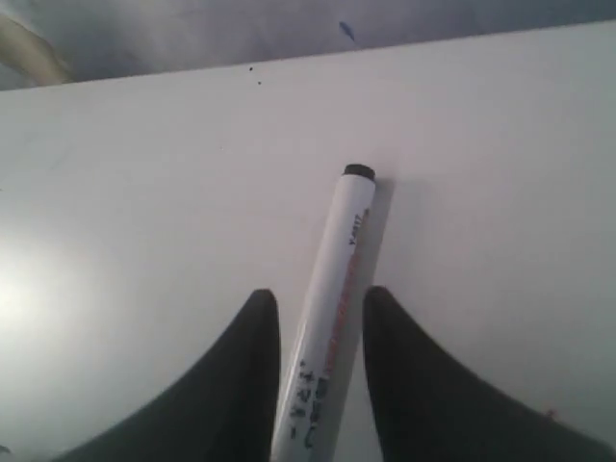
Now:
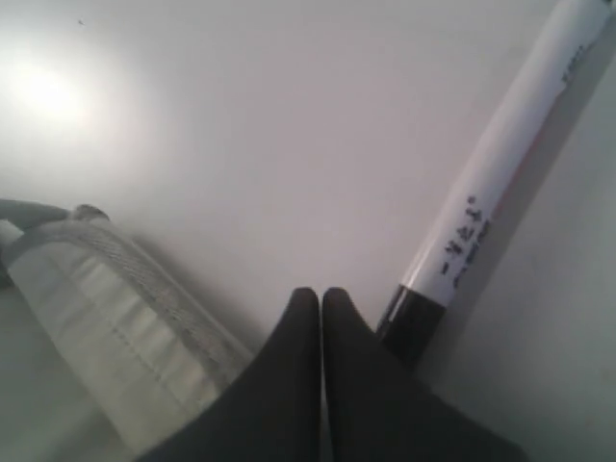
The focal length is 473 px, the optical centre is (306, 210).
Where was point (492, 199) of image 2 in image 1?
[319, 358]
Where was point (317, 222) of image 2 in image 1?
hidden
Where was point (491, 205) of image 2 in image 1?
[320, 362]
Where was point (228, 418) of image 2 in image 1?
on the gripper
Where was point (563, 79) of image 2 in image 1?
[351, 243]
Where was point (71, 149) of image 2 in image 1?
out of view
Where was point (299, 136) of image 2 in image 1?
[170, 330]
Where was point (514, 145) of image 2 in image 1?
[327, 306]
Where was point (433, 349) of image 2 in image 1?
out of view
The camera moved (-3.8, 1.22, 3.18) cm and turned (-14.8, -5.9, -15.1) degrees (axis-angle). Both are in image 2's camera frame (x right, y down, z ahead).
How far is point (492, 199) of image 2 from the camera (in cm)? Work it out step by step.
Match in image 1: (319, 358)
Lens distortion: small
Corrected for the turn = (319, 358) rotated by (14.8, 5.9, 15.1) degrees = (344, 238)
Shift in x = 344 - 492 = -148 px
Pixels from centre = 344 - 306 = 38 px
Depth = (focal length * move right - pixels from centre * move ahead) / shift = (473 * (-3.8) - 38 * 3.18) / (-148) = (-1797.4 - 120.84) / (-148) = -1918.24 / (-148) = 13.0 cm
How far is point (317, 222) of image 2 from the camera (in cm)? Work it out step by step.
Match in image 1: hidden, so can't triangulate
Depth: about 16.1 cm
